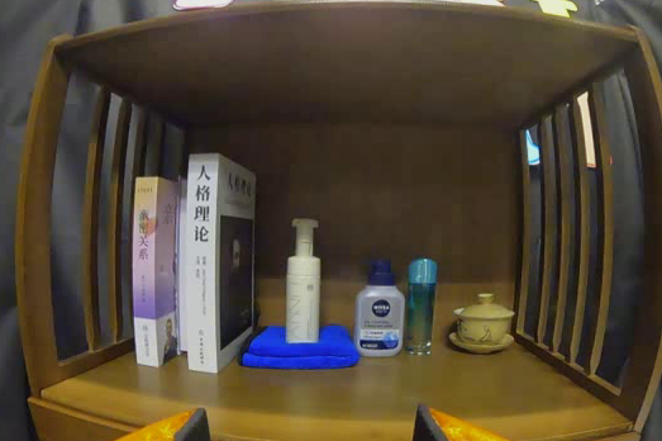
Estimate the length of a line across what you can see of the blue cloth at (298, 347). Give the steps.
True size ~ 12.8 cm
Opposite edges: (245, 348), (354, 346)
Size in pixels = sqrt((354 - 245)**2 + (348 - 346)**2) = 109 px
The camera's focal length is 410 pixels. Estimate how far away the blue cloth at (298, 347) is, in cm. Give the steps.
Distance from the camera = focal length * true size / size in pixels = 410 * 12.8 / 109 = 48.1 cm
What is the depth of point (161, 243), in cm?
44.3
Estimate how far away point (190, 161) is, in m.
0.435
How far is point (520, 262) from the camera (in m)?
0.581
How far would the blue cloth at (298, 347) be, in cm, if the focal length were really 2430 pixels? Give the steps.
Distance from the camera = focal length * true size / size in pixels = 2430 * 12.8 / 109 = 285.4 cm
